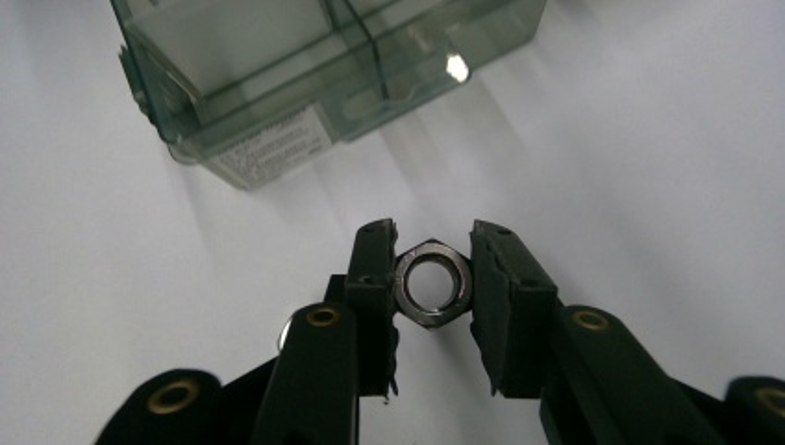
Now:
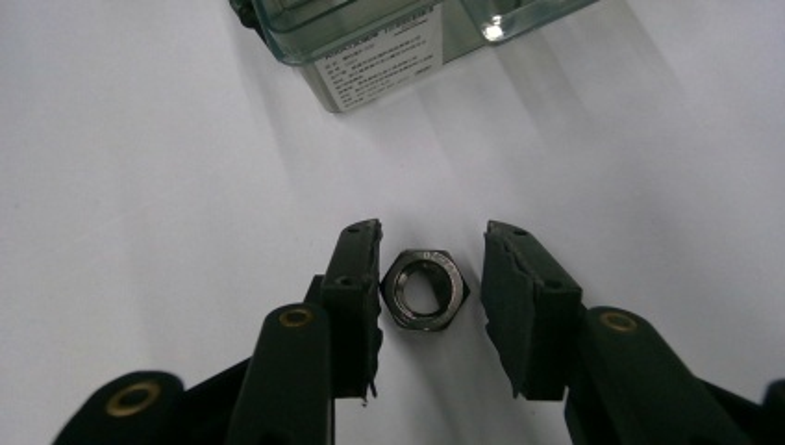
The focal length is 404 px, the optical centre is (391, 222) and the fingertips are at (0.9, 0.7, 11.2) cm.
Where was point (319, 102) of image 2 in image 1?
[227, 183]
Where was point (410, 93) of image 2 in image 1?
[308, 168]
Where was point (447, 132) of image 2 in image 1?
[338, 200]
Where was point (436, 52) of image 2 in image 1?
[322, 136]
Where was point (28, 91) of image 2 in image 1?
out of view
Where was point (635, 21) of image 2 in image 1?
[491, 99]
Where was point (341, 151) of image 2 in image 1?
[251, 222]
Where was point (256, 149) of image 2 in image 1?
[177, 224]
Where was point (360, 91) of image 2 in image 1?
[260, 172]
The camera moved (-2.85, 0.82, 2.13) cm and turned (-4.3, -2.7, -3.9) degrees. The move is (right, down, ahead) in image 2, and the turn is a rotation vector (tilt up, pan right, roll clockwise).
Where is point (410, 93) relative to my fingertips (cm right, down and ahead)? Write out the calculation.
In image 1: (308, 168)
Lens distortion: small
Corrected for the turn = (308, 168) rotated by (4.3, 2.7, 3.9) degrees = (332, 132)
Shift in x = 332 - 410 = -78 px
Pixels from centre = 332 - 391 = -59 px
Depth = (focal length × move right - pixels from centre × move ahead) / shift = (404 × (-2.85) - (-59) × 2.13) / (-78) = (-1151.4 - (-125.67)) / (-78) = -1025.73 / (-78) = 13.2 cm
Right of the camera = (x - centre x) × depth / focal length = (410 - 391) × 13.2 / 404 = 0.6 cm
Down from the camera = (y - centre y) × depth / focal length = (93 - 222) × 13.2 / 404 = -4.2 cm
From the fingertips = (right, down, depth) - fingertips = (0.6, -4.2, 13.2) - (0.9, 0.7, 11.2) = (-0.3, -4.9, 2.0) cm
Between the fingers? no
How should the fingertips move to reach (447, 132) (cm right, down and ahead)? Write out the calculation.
In image 1: (338, 200)
Lens distortion: small
Corrected for the turn = (338, 200) rotated by (4.3, 2.7, 3.9) degrees = (360, 167)
Shift in x = 360 - 447 = -87 px
Pixels from centre = 360 - 391 = -31 px
Depth = (focal length × move right - pixels from centre × move ahead) / shift = (404 × (-2.85) - (-31) × 2.13) / (-87) = (-1151.4 - (-66.03)) / (-87) = -1085.37 / (-87) = 12.5 cm
Right of the camera = (x - centre x) × depth / focal length = (447 - 391) × 12.5 / 404 = 1.7 cm
Down from the camera = (y - centre y) × depth / focal length = (132 - 222) × 12.5 / 404 = -2.8 cm
From the fingertips = (right, down, depth) - fingertips = (1.7, -2.8, 12.5) - (0.9, 0.7, 11.2) = (0.8, -3.5, 1.3) cm
Between the fingers? no
